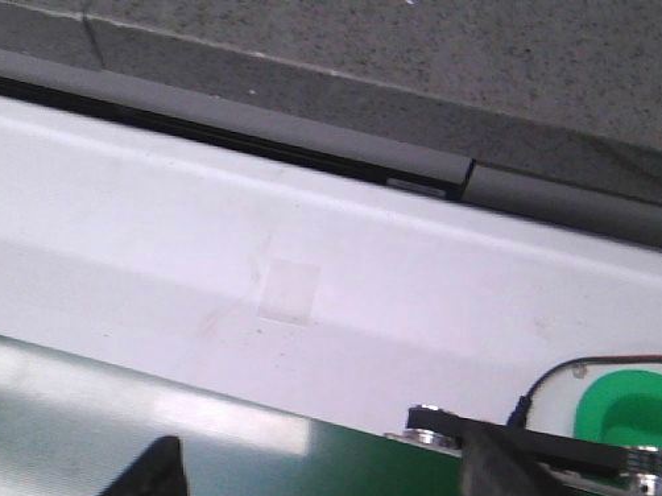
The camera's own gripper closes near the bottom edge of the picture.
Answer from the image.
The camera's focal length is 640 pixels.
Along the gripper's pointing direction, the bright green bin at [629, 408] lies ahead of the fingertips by 19.7 cm.
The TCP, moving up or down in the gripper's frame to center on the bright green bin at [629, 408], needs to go 10.0 cm down.
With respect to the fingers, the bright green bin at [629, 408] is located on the right.
